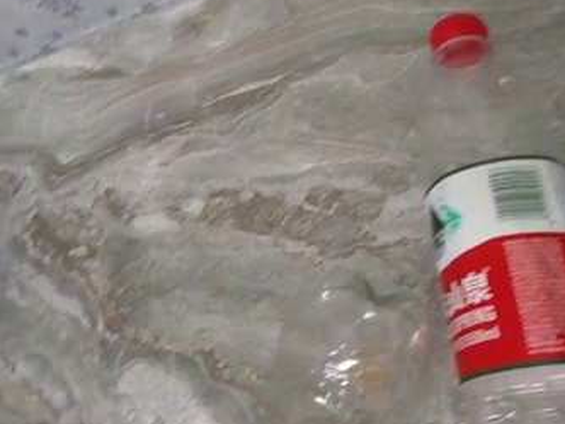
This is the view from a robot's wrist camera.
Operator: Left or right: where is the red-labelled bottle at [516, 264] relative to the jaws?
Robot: right
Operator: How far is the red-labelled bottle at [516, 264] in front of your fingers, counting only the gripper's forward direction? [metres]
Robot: 0.153 metres
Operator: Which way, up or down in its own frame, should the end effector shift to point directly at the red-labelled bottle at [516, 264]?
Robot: down
